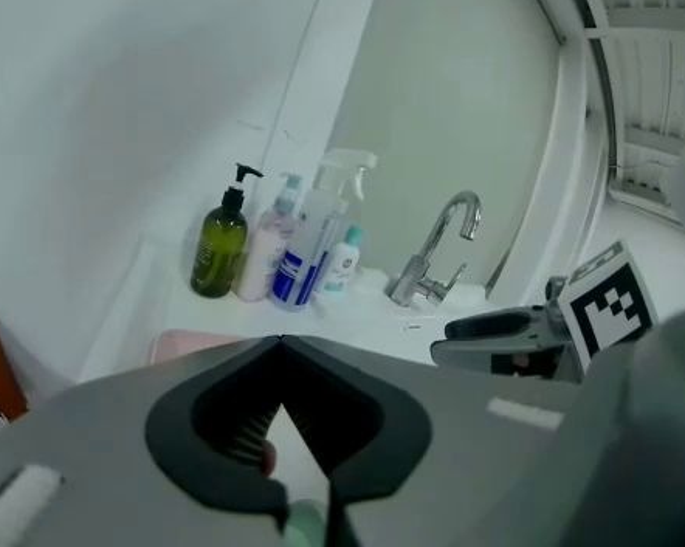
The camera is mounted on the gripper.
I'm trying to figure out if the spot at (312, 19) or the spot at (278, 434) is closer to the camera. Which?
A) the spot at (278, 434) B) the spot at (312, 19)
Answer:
A
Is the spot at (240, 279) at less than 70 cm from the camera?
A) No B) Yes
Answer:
B
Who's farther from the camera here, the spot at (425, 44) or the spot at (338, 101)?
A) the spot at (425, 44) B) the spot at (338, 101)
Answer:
A
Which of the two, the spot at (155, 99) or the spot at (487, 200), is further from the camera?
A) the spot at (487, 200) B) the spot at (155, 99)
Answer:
A
